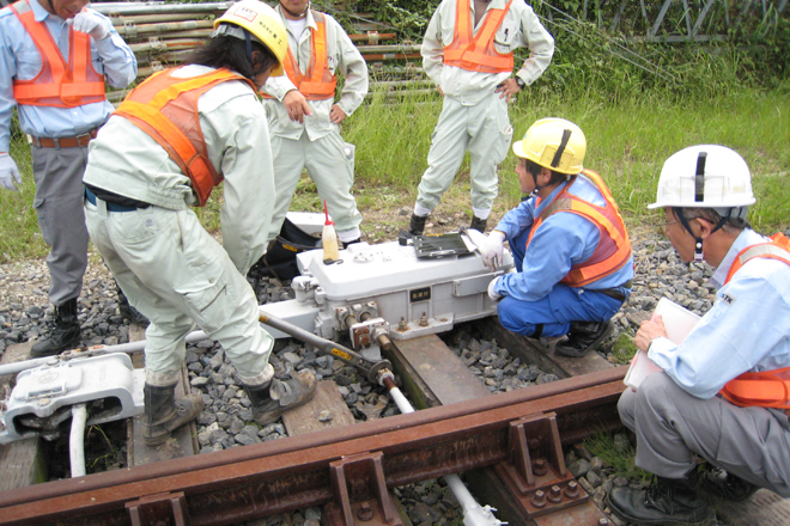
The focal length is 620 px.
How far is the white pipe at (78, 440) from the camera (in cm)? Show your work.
Edge pixels: (78, 404), (77, 477)
Physical size ≈ 31.8 cm
Size in the image = √((78 − 77)² + (477 − 404)²) = 73 px
Distance from the camera = focal length × physical size ÷ size in the image = 620 × 31.8 ÷ 73 = 270.1 cm
